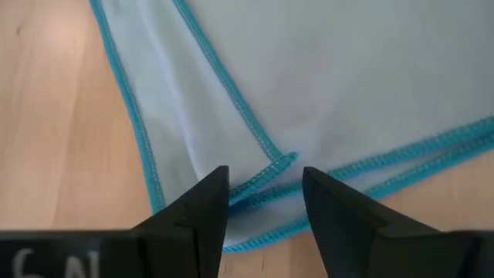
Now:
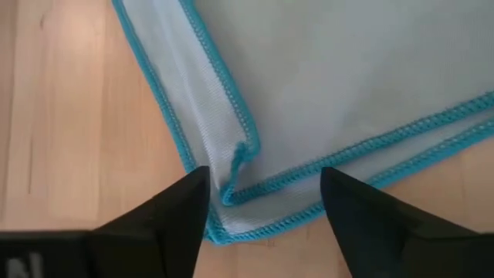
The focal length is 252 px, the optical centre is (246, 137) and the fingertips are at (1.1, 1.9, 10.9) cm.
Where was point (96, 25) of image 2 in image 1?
[76, 38]
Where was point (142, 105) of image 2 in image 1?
[113, 120]
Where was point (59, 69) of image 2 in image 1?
[31, 76]
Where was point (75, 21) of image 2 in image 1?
[54, 31]
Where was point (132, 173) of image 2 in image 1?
[94, 190]
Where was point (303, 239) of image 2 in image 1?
[261, 263]
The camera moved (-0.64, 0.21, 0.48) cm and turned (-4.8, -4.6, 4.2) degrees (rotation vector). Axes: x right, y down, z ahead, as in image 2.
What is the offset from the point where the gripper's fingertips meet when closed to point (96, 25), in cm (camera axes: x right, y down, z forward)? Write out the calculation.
Match in image 1: (76, 38)
Lens distortion: small
Without the rotation = (76, 38) rotated by (4.8, 4.6, -4.2) degrees = (92, 31)
Disparity in y = 31 - 25 = 6 px, too small to triangulate
Estimated depth ≈ 16.9 cm
Right of the camera ≈ -10.2 cm
Down from the camera ≈ -7.7 cm
From the fingertips = (right, down, depth) - fingertips = (-10.2, -7.7, 16.9) - (1.1, 1.9, 10.9) = (-11.3, -9.6, 6.0) cm
Would the fingertips close on that exact spot? no
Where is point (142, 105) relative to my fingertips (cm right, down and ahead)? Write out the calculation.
Match in image 1: (113, 120)
Lens distortion: small
Without the rotation = (113, 120) rotated by (4.8, 4.6, -4.2) degrees = (135, 108)
Disparity in x = 135 - 142 = -7 px, too small to triangulate
Estimated depth ≈ 15.0 cm
Right of the camera = (x - centre x) * depth / focal length = (142 - 246) * 15.0 / 252 = -6.2 cm
Down from the camera = (y - centre y) * depth / focal length = (105 - 137) * 15.0 / 252 = -1.9 cm
From the fingertips = (right, down, depth) - fingertips = (-6.2, -1.9, 15.0) - (1.1, 1.9, 10.9) = (-7.3, -3.8, 4.1) cm
Would the fingertips close on that exact spot? no
